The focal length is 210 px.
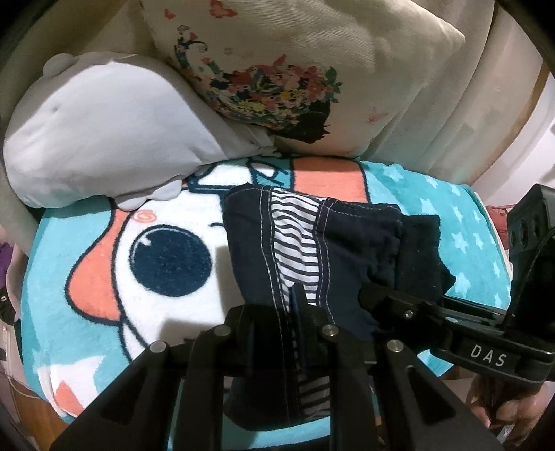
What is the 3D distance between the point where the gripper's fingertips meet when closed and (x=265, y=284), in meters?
0.03

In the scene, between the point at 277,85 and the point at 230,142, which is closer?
the point at 277,85

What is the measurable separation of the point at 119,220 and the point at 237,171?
182mm

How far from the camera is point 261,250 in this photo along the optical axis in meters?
0.12

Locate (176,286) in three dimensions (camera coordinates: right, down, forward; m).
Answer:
(-0.107, 0.058, 0.206)

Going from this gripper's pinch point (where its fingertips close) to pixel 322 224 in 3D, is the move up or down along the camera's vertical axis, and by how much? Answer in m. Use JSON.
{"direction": "up", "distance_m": 0.040}

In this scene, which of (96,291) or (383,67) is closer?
(383,67)

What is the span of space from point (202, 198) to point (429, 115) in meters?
0.44

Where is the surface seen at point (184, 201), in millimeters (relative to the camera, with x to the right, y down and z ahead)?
(-121, -41, 261)

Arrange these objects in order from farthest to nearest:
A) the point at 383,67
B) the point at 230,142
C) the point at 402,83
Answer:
the point at 230,142, the point at 402,83, the point at 383,67

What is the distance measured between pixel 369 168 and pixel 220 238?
29.7 cm

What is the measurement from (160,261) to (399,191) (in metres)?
0.41

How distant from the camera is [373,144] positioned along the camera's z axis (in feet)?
1.19

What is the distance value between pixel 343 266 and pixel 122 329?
0.730 feet

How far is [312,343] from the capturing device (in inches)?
2.83

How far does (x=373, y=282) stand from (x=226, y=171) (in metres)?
0.24

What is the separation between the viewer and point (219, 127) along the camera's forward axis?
0.25 meters

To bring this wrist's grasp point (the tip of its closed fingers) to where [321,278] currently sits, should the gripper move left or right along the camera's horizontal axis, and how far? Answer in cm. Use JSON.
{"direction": "right", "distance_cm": 2.8}

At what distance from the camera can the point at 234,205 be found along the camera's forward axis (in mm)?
131

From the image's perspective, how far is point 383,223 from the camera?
138 mm

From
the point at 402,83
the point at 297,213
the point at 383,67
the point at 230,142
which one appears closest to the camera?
the point at 297,213

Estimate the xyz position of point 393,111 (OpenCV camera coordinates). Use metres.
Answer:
(0.167, -0.171, 0.233)

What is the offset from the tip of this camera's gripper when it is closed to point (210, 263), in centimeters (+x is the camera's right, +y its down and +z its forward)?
(-7.2, 0.0, 9.8)

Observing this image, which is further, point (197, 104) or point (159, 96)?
point (197, 104)

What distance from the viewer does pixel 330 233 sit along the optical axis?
135 mm

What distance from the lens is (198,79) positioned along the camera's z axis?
18.5 cm

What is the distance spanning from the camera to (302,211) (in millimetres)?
133
